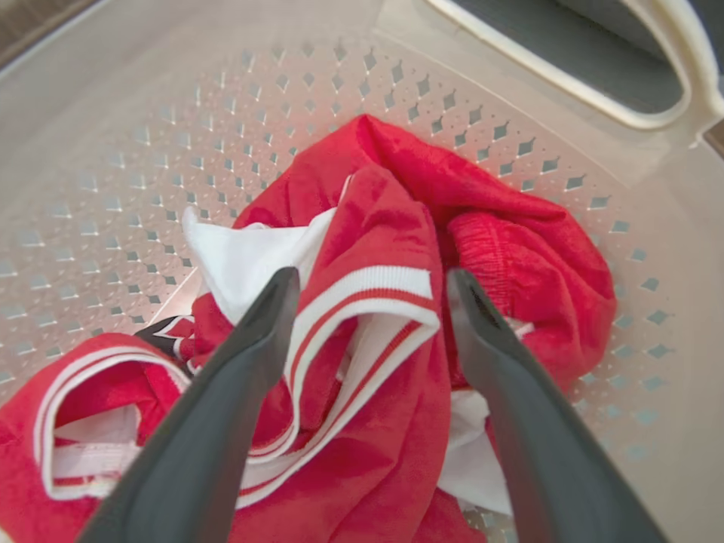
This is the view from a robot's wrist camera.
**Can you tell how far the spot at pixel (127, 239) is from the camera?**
144 mm

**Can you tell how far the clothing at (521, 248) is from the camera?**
152 mm

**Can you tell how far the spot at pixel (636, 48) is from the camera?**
286 mm

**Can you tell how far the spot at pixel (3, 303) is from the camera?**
113 mm

